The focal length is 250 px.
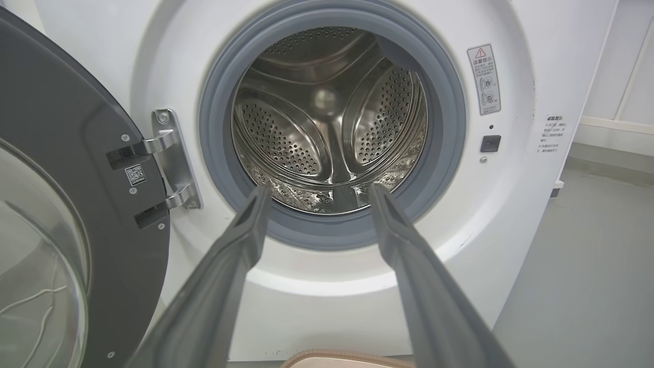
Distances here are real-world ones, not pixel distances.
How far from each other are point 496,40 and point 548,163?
0.17m

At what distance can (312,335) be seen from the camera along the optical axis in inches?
18.62

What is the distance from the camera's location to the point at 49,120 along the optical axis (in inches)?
7.94

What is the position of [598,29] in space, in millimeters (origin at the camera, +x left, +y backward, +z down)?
(-291, -246, -158)

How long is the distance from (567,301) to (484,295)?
16.23 inches

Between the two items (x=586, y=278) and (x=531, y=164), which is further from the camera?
(x=586, y=278)

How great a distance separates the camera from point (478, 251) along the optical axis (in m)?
0.38

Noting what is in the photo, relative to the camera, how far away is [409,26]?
0.861 ft

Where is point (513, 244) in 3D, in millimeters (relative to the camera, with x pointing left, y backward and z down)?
(-285, -374, 102)

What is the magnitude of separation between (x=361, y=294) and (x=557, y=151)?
1.137 feet

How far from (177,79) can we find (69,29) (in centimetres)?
11.2

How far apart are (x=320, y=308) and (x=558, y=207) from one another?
42.85 inches

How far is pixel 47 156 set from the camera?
205 mm

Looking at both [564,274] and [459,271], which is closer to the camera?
[459,271]

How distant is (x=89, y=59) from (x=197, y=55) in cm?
11.2

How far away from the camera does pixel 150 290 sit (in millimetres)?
300

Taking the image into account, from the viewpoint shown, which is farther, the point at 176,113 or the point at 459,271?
the point at 459,271

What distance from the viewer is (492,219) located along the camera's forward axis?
35.0cm

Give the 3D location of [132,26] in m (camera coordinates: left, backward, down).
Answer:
(0.199, -0.245, -0.155)

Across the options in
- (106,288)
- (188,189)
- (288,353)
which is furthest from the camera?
(288,353)

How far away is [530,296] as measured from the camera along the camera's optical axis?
0.64 m

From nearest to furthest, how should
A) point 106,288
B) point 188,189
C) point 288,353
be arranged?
point 106,288 < point 188,189 < point 288,353

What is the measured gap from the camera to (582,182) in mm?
1132
